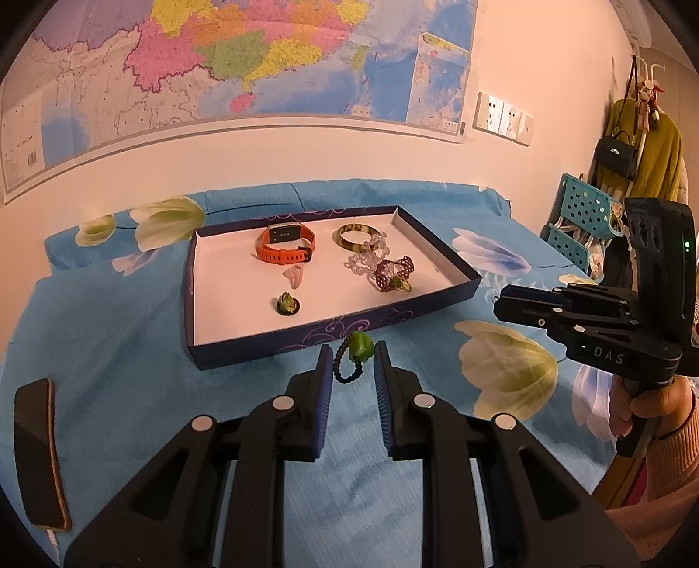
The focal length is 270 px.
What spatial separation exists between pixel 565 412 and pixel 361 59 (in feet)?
1.730

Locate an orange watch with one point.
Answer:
(284, 250)

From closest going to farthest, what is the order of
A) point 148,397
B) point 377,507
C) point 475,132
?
point 377,507 → point 148,397 → point 475,132

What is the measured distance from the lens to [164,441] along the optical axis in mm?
129

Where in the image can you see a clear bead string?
[367, 260]

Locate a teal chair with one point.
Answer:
(581, 223)

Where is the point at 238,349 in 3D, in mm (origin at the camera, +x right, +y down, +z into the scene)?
(-85, 51, 186)

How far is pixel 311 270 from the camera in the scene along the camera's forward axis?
0.300 meters

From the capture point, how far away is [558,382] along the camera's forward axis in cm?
20.4

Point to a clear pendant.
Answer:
(294, 276)

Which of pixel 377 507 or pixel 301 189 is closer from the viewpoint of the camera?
pixel 377 507

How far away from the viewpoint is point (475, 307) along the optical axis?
0.936 ft

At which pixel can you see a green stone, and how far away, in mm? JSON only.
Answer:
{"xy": [354, 356], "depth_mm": 124}

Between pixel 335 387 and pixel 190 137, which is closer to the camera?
pixel 335 387

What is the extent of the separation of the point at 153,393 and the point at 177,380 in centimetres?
2.4

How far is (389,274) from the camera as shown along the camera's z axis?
0.991ft

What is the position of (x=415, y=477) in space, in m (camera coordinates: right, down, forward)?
(0.043, 0.130, 0.141)

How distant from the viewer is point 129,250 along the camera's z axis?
30.1 centimetres

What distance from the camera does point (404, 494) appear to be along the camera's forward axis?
0.131 meters

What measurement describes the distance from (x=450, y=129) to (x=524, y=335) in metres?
0.418

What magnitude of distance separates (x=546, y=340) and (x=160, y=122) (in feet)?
1.887

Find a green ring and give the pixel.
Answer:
[287,304]

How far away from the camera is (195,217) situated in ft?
1.132
